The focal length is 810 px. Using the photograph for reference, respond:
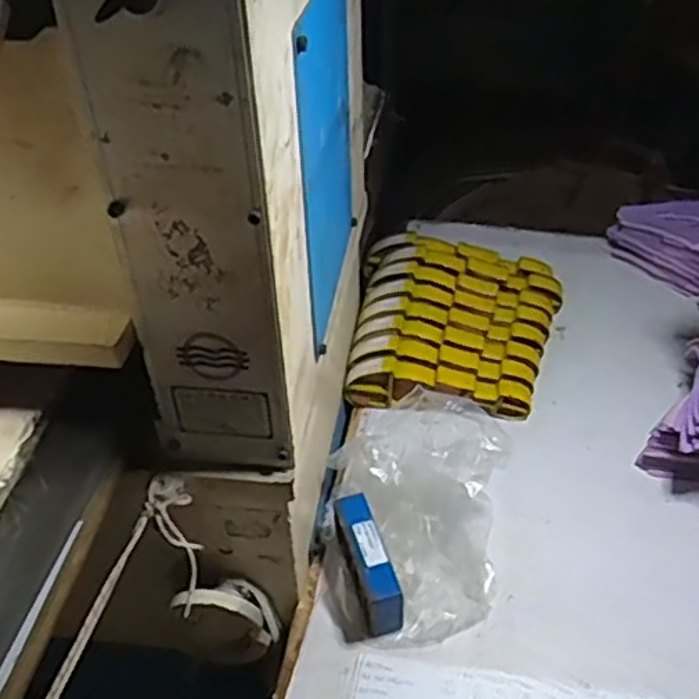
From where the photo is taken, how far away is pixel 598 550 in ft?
2.67

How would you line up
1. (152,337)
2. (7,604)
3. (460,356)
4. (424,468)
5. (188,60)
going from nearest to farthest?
(188,60) < (7,604) < (152,337) < (424,468) < (460,356)

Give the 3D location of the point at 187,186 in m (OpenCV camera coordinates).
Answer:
(-0.098, -0.099, 0.501)

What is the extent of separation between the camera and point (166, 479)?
651mm

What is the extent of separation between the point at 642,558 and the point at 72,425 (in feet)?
1.85

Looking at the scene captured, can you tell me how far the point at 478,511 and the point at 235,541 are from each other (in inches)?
9.48

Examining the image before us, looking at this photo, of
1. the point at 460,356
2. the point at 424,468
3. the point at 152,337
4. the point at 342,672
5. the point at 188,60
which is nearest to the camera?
the point at 188,60

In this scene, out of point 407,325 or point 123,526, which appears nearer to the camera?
point 123,526

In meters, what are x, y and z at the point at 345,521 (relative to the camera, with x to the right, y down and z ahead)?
(-0.004, 0.166, 0.772)

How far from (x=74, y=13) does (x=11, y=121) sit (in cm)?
10.7

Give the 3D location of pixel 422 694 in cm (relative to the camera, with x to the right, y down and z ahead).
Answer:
(6.4, 30.2, 68.8)

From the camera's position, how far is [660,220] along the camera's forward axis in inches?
45.35

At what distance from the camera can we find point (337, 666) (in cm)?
71.3

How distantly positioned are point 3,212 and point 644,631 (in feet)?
2.12

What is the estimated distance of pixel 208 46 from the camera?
44.5cm

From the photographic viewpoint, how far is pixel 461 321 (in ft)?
3.34

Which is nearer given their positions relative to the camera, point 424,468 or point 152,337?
point 152,337

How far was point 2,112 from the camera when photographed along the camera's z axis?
52.0 cm

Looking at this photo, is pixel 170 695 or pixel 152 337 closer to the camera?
pixel 152 337

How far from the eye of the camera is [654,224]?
3.799ft

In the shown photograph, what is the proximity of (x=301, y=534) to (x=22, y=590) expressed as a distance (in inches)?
12.60

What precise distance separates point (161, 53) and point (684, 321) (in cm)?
85.0

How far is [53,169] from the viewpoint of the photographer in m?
0.55
